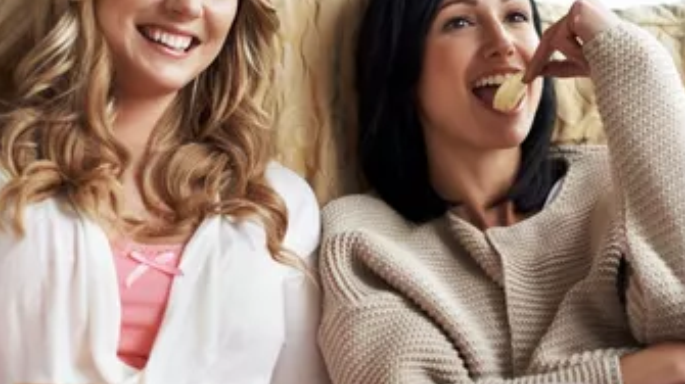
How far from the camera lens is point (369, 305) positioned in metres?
1.55

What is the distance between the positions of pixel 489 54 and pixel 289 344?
395mm

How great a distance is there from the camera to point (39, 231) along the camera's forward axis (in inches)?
60.1

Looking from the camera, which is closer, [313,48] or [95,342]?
[95,342]

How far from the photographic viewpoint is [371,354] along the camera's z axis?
1516 millimetres

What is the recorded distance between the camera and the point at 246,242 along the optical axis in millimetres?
1598

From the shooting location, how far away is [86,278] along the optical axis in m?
1.51

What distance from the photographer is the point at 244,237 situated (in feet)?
5.25

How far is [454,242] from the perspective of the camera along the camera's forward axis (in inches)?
66.0

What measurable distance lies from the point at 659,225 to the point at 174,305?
19.3 inches

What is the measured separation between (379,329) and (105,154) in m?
0.34

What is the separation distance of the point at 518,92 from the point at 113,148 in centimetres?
44

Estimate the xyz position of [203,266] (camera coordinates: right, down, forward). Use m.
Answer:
(-0.14, 0.08, 1.57)

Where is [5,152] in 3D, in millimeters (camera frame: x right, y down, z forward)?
(-338, -41, 1553)

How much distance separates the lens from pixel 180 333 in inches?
60.1

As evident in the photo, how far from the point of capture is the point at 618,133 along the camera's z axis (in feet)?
5.02

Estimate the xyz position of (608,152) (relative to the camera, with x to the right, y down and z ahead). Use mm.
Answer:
(300, -44, 1682)

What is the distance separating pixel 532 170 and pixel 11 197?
22.7 inches

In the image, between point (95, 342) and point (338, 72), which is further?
point (338, 72)

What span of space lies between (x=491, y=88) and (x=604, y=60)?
0.53ft
